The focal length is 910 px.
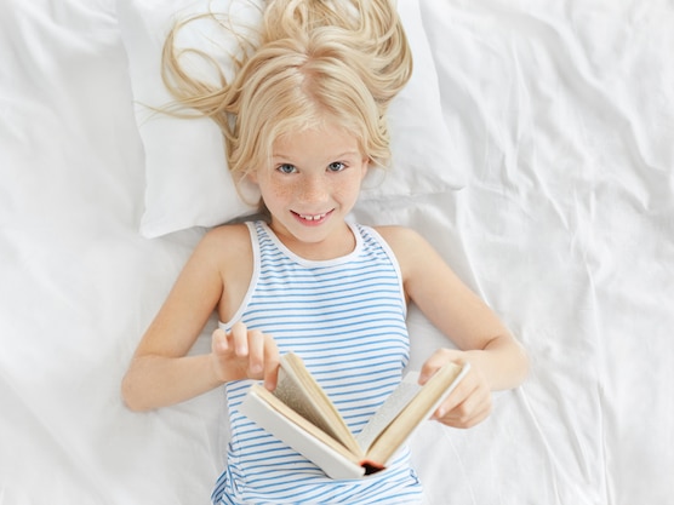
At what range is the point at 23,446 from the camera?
1.32 m

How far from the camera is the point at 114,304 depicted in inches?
56.1

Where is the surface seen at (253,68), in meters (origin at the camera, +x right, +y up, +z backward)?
(-0.12, 0.28, -1.37)

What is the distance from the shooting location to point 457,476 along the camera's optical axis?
1354mm

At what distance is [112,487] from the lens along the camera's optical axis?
1301mm

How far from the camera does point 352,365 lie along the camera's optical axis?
4.47ft

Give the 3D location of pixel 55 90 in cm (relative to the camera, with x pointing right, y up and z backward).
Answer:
(-47, 27, -153)

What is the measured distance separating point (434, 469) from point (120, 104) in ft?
2.57

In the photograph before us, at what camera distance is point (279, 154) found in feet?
4.26

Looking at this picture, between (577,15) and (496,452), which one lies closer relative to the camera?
(496,452)

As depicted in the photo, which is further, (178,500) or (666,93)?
(666,93)

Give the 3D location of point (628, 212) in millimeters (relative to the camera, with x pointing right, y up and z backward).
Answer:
(498, 68, -1553)

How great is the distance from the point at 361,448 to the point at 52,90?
33.4 inches

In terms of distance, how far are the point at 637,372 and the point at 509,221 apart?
12.7 inches

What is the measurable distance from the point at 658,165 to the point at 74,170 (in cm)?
99

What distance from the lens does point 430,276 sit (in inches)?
57.1

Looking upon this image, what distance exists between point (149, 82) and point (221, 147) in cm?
15

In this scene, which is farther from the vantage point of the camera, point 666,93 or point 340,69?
point 666,93

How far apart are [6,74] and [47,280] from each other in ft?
1.25

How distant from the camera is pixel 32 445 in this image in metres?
1.33

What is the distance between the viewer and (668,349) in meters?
1.45
